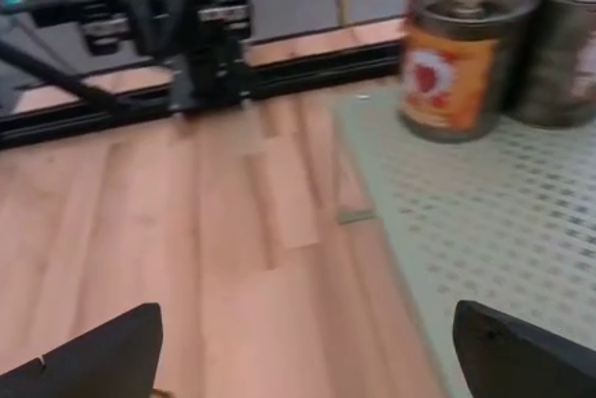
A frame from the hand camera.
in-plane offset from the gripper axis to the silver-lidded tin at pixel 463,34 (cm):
right by 11.0 / up by 8.4
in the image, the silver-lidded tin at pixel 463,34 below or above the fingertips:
above
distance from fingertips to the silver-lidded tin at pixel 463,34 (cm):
24.7
